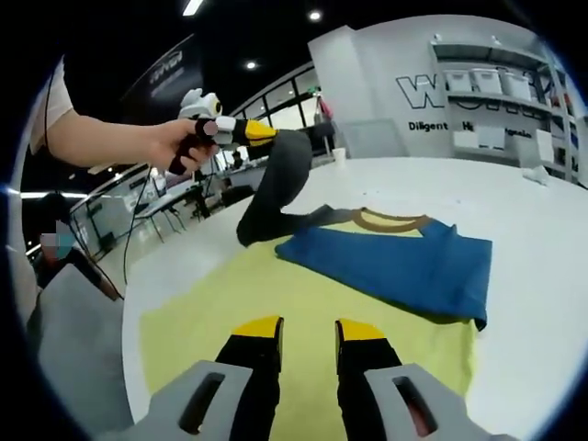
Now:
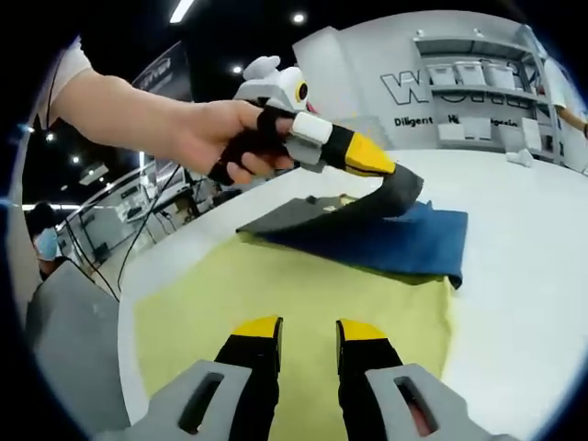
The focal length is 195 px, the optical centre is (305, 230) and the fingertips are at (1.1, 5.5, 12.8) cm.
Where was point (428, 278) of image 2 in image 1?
[453, 319]
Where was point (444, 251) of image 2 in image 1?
[468, 286]
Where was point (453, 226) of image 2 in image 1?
[477, 256]
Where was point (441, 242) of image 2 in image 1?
[465, 274]
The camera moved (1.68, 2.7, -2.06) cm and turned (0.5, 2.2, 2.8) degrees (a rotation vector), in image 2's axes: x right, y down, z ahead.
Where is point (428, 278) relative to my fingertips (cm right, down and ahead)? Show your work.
In image 1: (453, 319)
Lens distortion: too large to triangulate
Depth by eye ≈ 14.3 cm
Right of the camera ≈ 10.8 cm
Down from the camera ≈ 4.3 cm
Offset = (right, down, depth) - fingertips = (10.8, 4.3, 14.3) - (1.1, 5.5, 12.8) = (9.7, -1.2, 1.5) cm
If I closed now, would that point be between the fingertips? no
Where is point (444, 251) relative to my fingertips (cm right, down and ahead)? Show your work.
In image 1: (468, 286)
Lens distortion: too large to triangulate
Depth by eye ≈ 15.9 cm
Right of the camera ≈ 13.9 cm
Down from the camera ≈ 2.1 cm
Offset = (right, down, depth) - fingertips = (13.9, 2.1, 15.9) - (1.1, 5.5, 12.8) = (12.8, -3.4, 3.1) cm
If I closed now, would that point be between the fingertips? no
